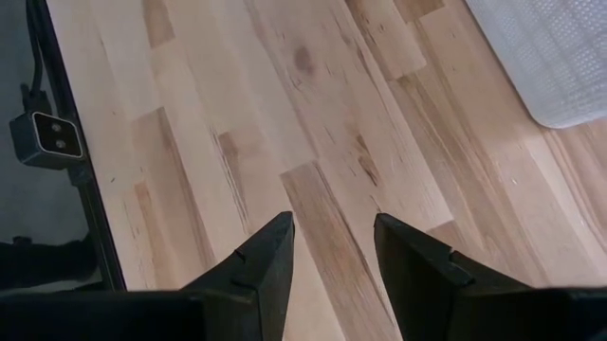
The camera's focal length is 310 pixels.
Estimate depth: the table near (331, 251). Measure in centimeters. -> Somewhere near 28.4 cm.
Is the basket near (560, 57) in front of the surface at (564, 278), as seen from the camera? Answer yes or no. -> Yes.
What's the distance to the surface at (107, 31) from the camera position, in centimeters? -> The surface at (107, 31) sits about 35.0 cm away.
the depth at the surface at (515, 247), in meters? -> 0.265 m from the camera.
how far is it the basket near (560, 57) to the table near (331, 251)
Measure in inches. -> It comes to 9.2 in.
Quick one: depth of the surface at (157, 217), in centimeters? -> Roughly 31.0 cm.
